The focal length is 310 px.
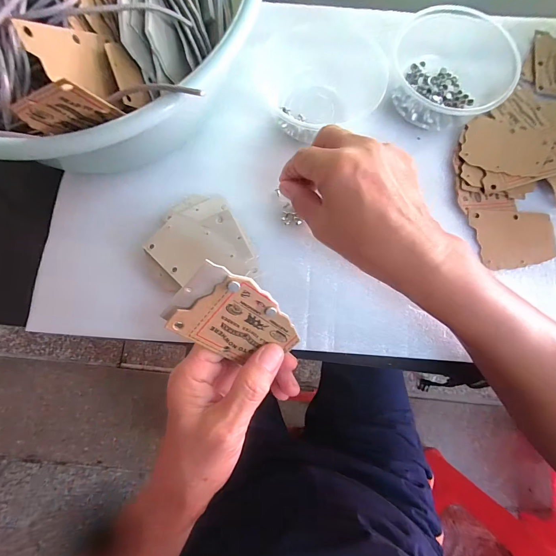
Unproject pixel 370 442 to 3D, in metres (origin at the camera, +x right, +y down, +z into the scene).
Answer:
(0.135, 0.240, 0.436)

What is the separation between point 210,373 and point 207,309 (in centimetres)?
4.9

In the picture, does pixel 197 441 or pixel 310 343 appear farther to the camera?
pixel 310 343

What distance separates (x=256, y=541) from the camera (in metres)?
0.307

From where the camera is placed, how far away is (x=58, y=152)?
204 mm

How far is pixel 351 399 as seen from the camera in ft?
1.587

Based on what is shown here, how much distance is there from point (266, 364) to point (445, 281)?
0.122m

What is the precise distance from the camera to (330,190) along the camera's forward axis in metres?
0.205

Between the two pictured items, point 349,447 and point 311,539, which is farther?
point 349,447

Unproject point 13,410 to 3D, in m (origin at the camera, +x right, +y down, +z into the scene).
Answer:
(-0.849, 0.428, 0.949)

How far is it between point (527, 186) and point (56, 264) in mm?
443

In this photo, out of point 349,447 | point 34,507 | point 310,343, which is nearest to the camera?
point 310,343

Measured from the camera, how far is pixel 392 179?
0.673 ft

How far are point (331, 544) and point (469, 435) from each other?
0.796 metres

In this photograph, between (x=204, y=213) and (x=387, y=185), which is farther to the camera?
(x=204, y=213)

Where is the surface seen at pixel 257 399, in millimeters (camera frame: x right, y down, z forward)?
(-13, 77, 190)

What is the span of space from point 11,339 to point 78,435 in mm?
400

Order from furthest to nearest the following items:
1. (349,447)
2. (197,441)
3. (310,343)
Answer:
1. (349,447)
2. (310,343)
3. (197,441)

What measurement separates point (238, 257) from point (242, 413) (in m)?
0.133

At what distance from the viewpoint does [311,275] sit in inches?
10.91

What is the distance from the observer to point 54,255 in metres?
0.278

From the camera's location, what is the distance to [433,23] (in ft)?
1.033

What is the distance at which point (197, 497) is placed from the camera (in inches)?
7.34
